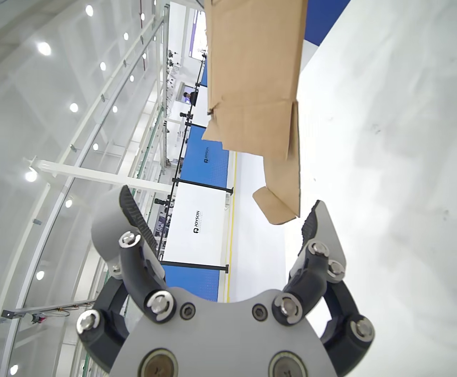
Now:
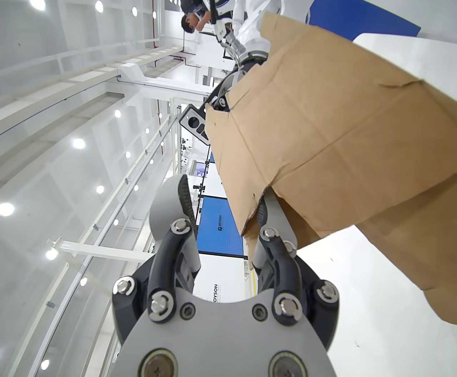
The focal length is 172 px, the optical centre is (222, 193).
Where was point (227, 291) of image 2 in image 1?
[207, 217]
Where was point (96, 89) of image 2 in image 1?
out of view
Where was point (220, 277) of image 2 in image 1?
[202, 205]
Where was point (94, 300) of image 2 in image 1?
[82, 220]
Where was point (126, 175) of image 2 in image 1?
[102, 90]
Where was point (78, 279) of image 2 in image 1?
[61, 199]
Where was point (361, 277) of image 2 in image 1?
[339, 193]
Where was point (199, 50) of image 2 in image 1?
out of view
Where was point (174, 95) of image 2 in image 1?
out of view
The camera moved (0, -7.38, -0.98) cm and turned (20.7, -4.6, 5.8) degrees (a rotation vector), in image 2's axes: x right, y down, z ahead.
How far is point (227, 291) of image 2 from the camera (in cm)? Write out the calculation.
Match in image 1: (207, 217)
Lens distortion: small
With the camera's turn undone = (207, 217) rotated by (-20.7, 4.6, -5.8) degrees = (226, 288)
Shift in y = 288 - 291 = -3 px, too small to triangulate
Estimated depth ~ 267.3 cm
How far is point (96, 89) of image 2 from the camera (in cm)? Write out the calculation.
Match in image 1: out of view, so can't triangulate
Estimated depth ~ 426.3 cm
